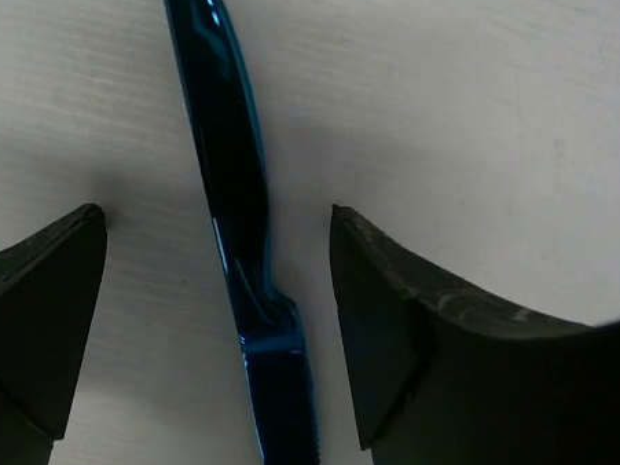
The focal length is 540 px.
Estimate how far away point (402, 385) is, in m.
0.082
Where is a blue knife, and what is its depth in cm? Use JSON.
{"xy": [215, 84], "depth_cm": 13.3}
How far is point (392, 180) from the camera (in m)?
0.146
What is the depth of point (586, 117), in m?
0.140
